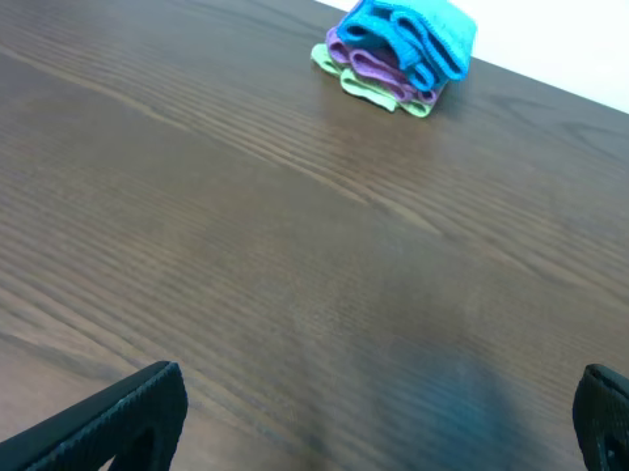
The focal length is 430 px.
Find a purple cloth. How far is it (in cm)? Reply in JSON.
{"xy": [371, 63], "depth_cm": 40.2}
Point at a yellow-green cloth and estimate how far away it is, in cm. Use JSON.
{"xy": [357, 85], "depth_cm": 42.4}
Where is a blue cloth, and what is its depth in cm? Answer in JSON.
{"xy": [423, 28], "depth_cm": 35.3}
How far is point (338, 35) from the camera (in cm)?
39.0
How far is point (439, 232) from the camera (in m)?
0.325
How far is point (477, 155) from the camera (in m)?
0.409
